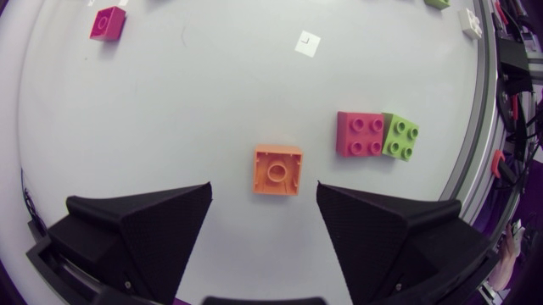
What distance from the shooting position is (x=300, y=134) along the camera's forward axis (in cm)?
14.3

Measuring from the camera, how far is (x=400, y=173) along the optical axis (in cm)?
14.5

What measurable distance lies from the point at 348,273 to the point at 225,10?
18.8 cm

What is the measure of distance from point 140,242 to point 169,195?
27 mm

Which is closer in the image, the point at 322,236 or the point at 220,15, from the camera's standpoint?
the point at 220,15

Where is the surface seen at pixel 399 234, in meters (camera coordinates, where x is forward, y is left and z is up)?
(0.041, -0.040, -0.029)

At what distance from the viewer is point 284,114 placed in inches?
5.56

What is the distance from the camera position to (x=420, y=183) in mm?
146

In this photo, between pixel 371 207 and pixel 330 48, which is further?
pixel 330 48

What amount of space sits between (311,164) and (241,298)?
0.205 m

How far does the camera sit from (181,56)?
13.6 cm

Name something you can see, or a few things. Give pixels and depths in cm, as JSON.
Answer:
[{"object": "red brick", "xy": [359, 134], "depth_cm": 12.2}, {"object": "lime brick", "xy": [400, 138], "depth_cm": 12.1}, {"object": "orange brick", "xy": [277, 169], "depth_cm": 12.9}]

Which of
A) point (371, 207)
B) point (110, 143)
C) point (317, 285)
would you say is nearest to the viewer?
point (371, 207)

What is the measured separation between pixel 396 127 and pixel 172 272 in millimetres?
161

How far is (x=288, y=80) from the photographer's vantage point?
136mm

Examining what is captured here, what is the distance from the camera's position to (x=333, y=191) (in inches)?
3.46

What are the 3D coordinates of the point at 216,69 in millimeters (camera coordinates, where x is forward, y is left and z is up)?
(137, 36, 53)

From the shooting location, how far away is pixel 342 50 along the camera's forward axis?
129mm
